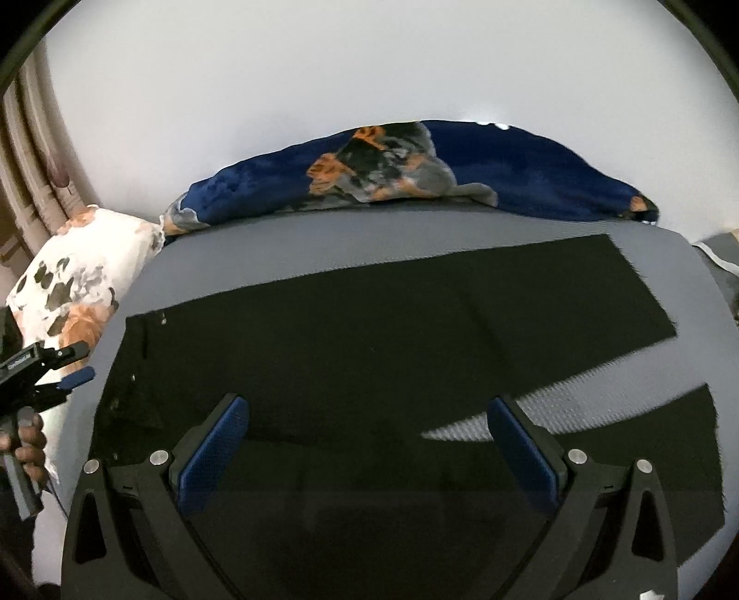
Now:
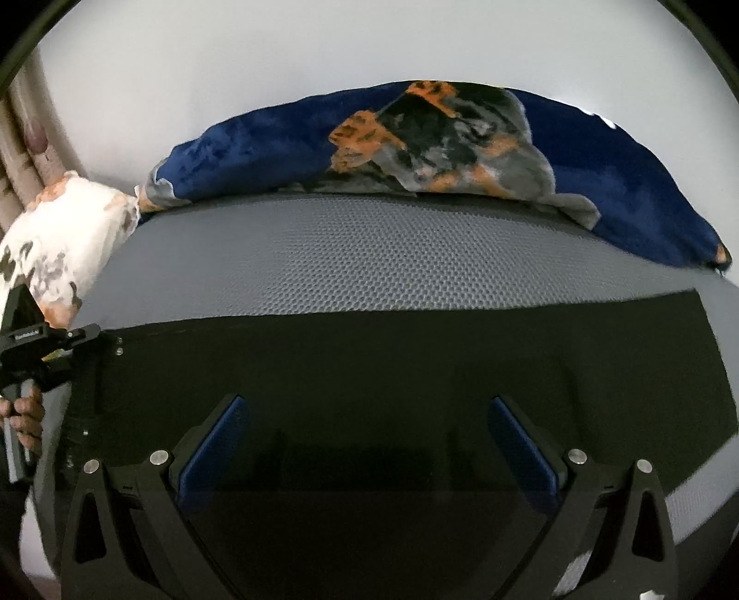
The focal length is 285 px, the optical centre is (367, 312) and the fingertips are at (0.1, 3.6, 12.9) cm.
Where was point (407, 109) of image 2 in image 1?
[354, 149]
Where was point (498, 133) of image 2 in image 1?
[413, 154]
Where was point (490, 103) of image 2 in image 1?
[407, 135]
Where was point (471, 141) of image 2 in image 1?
[396, 163]
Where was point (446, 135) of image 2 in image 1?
[380, 162]
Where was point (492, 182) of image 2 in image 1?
[412, 187]
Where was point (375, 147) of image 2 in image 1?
[336, 176]
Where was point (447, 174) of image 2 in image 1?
[383, 187]
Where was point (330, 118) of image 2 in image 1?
[306, 159]
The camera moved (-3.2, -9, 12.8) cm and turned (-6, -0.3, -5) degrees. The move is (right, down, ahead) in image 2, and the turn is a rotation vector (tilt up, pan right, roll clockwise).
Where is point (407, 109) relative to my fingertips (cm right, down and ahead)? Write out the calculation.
In image 1: (354, 149)
Lens distortion: too large to triangulate
Estimated depth: about 21.6 cm
Right of the camera: about 3.8 cm
Down from the camera: about -19.1 cm
From the fingertips = (right, down, depth) - fingertips = (3.8, -19.1, 21.6) - (0.1, 3.6, 12.9) = (3.7, -22.7, 8.7) cm
Between the fingers? no
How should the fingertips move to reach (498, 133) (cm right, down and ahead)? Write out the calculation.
In image 1: (413, 154)
Lens distortion: too large to triangulate
Estimated depth: about 20.2 cm
Right of the camera: about 12.0 cm
Down from the camera: about -16.4 cm
From the fingertips = (right, down, depth) - fingertips = (12.0, -16.4, 20.2) - (0.1, 3.6, 12.9) = (11.9, -20.0, 7.3) cm
Between the fingers? no
